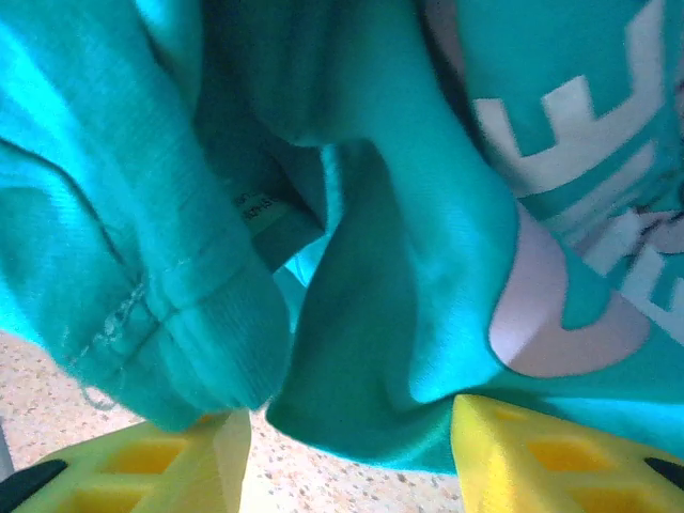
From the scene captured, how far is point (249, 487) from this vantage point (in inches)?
8.65

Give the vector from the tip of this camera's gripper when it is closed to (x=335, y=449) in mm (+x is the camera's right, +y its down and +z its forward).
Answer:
(-3, 8, 1)

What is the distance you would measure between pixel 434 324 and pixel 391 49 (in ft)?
0.159

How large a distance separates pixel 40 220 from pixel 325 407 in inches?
2.54

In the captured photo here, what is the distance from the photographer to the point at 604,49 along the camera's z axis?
0.065 meters

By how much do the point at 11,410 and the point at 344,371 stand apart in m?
0.313

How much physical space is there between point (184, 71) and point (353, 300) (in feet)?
0.175

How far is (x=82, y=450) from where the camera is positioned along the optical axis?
6.7cm

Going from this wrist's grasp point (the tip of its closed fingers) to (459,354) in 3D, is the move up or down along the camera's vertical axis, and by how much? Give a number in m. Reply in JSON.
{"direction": "up", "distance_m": 0.017}

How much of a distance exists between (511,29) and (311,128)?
3.5 cm

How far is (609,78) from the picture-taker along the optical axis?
0.223 feet

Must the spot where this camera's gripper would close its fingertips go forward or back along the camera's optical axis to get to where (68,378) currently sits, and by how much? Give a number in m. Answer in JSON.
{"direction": "forward", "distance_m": 0.190}

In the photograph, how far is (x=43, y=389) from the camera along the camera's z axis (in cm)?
28.6

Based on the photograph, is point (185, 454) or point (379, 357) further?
point (379, 357)

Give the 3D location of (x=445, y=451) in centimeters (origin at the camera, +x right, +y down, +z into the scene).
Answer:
(2.3, 4.4, 9.6)

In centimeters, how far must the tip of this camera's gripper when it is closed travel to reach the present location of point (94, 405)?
24.6

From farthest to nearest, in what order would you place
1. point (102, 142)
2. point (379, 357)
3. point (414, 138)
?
point (379, 357) → point (414, 138) → point (102, 142)

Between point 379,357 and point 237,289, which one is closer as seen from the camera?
point 237,289

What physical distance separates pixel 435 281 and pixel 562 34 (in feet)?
0.144

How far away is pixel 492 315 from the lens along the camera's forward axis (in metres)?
0.075

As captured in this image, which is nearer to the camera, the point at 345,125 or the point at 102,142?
the point at 102,142

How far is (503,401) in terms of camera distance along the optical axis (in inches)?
3.31

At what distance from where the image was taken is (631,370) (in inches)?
3.04

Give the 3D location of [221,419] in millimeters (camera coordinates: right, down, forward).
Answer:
(-23, 30, 78)

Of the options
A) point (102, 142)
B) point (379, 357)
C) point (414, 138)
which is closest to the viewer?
point (102, 142)

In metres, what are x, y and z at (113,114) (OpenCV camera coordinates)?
(-0.026, -0.017, 0.047)

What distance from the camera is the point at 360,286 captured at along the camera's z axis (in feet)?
0.286
